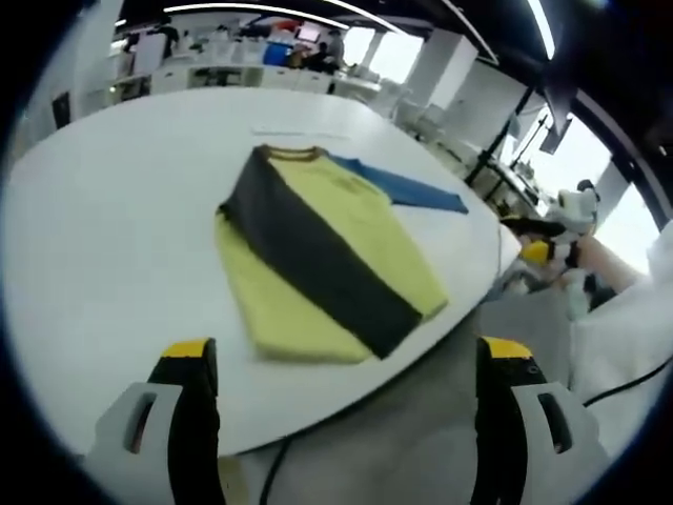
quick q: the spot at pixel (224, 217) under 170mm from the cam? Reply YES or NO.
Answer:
NO
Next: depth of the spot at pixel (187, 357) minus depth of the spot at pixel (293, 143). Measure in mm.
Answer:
Roughly -420mm
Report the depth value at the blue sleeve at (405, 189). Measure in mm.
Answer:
Roughly 510mm
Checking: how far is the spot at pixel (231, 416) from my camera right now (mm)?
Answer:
Roughly 136mm
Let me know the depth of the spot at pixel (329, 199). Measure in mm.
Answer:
Roughly 381mm
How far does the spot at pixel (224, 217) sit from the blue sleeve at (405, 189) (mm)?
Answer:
Roughly 401mm
